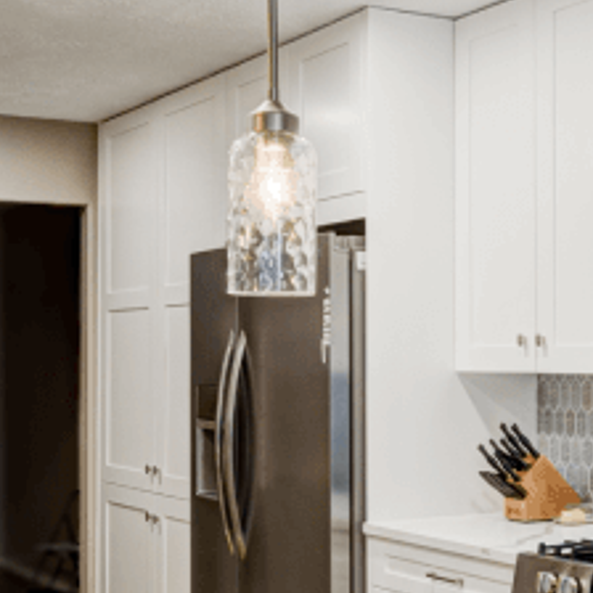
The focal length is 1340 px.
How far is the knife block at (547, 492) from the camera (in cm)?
383.4
